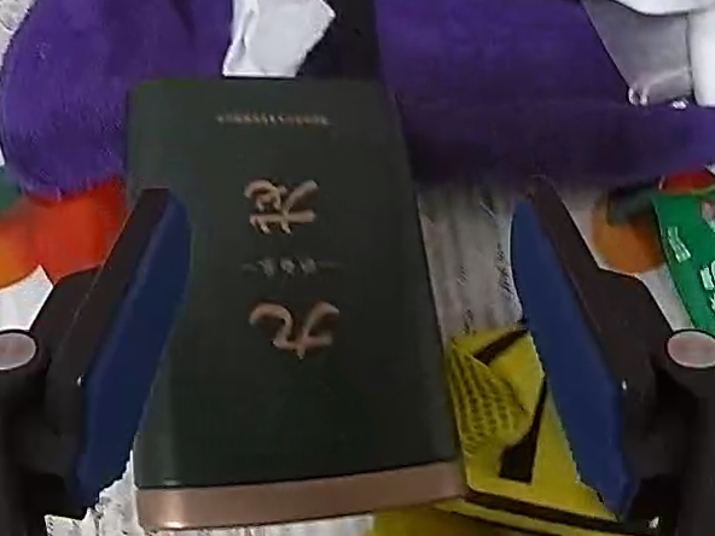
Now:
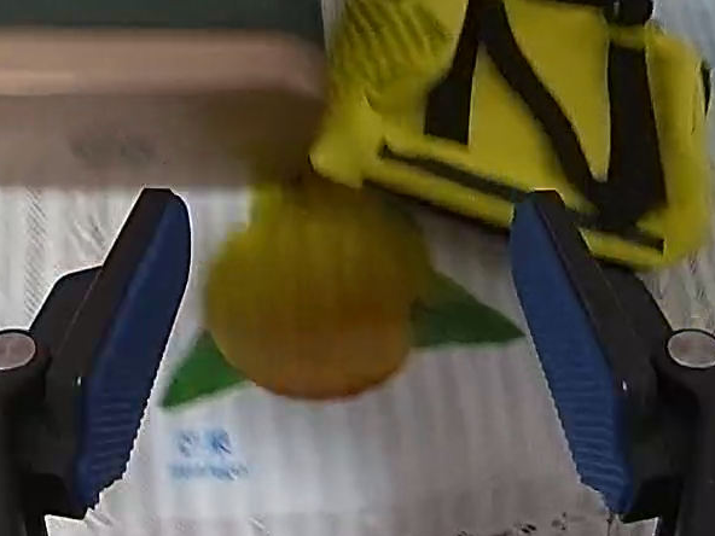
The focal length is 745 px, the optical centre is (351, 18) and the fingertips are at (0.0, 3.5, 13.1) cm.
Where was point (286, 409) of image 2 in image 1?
out of view
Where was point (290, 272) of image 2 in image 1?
out of view
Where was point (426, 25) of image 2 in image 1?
[509, 399]
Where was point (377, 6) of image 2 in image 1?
[468, 369]
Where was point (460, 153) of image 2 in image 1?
[526, 491]
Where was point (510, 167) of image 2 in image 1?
[564, 500]
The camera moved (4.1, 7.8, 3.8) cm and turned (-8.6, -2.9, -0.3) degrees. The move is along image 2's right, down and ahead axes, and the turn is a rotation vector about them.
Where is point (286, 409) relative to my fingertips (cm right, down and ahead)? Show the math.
Same point in image 1: out of view, so can't triangulate
Depth by eye: about 15.1 cm
Right of the camera: about -1.5 cm
Down from the camera: about 8.8 cm
Offset = (right, down, depth) - fingertips = (-1.5, 8.8, 15.1) - (0.0, 3.5, 13.1) = (-1.5, 5.3, 2.0) cm
If I closed now, would that point be between the fingertips? no
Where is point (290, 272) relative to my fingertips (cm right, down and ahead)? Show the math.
Same point in image 1: out of view, so can't triangulate
Depth by eye: about 16.8 cm
Right of the camera: about -1.4 cm
Down from the camera: about 6.0 cm
Offset = (right, down, depth) - fingertips = (-1.4, 6.0, 16.8) - (0.0, 3.5, 13.1) = (-1.4, 2.5, 3.7) cm
If I closed now, would that point be between the fingertips? no
